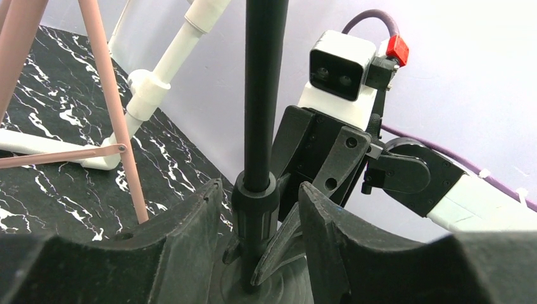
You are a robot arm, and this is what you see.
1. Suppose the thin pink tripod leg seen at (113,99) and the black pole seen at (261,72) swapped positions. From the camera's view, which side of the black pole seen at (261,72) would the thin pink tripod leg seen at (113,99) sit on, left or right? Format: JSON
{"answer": "right"}
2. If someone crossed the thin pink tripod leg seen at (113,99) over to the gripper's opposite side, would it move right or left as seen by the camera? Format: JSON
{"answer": "right"}
